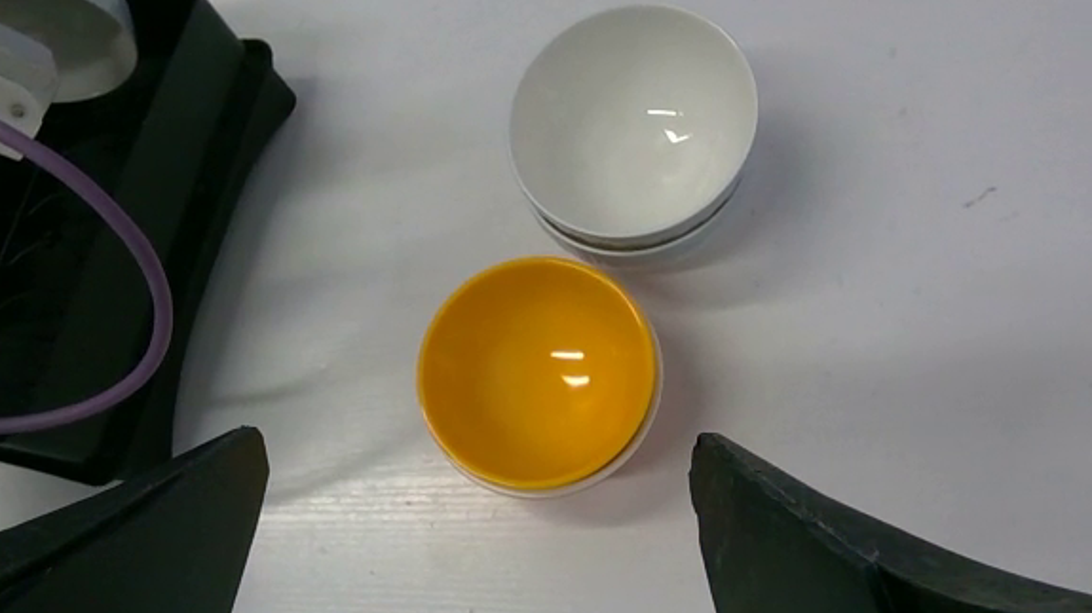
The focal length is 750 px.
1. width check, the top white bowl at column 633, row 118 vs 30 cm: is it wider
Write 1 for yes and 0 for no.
0
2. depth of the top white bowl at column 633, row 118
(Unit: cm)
36.7 cm
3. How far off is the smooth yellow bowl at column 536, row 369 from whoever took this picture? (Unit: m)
0.383 m
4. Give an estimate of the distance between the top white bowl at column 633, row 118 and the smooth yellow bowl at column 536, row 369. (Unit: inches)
5.2 in
